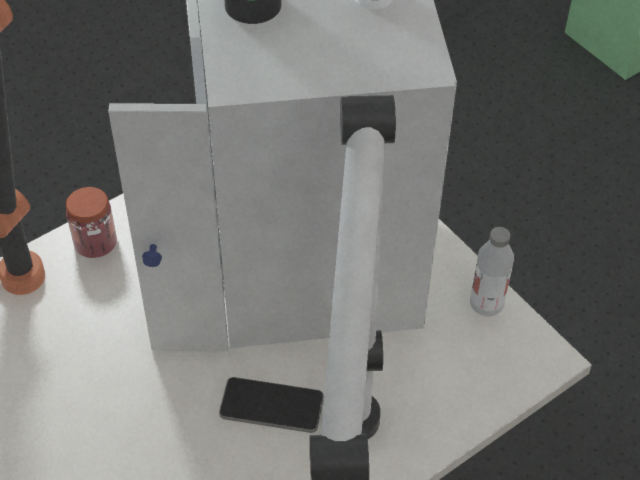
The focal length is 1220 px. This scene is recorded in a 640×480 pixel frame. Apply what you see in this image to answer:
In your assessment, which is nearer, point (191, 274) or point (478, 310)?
point (191, 274)

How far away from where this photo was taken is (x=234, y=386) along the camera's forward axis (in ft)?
6.15

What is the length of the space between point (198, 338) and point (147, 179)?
0.37m

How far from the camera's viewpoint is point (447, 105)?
1.56 m

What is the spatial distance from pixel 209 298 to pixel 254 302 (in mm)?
72

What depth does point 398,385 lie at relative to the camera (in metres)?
1.89

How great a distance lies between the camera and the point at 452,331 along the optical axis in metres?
1.95

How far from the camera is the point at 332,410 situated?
4.288ft

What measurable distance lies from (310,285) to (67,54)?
178.5 cm

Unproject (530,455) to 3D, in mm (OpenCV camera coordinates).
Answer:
(450, 460, 2607)

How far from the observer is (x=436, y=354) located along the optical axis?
1.92m

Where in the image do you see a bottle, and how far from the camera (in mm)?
(492,274), 1884 mm

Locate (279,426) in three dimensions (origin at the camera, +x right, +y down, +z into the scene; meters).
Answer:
(-0.061, 0.280, 1.834)

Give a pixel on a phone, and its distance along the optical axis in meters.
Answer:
(271, 404), 1.855 meters

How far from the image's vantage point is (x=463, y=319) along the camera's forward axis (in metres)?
1.97

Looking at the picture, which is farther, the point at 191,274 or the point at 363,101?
the point at 191,274

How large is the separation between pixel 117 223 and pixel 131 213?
43.7 centimetres

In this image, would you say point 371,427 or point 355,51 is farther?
point 371,427

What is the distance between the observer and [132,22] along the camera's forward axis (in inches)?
135.97
